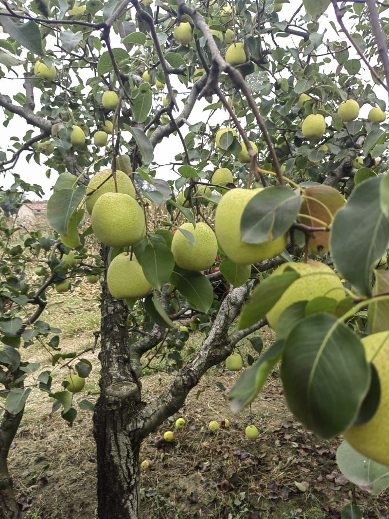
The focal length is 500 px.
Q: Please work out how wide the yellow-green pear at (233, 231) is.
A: 81 mm.
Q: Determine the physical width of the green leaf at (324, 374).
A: 69 mm.
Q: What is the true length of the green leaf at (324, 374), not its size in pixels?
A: 97 mm.
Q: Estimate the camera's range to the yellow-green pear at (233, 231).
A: 537 mm.
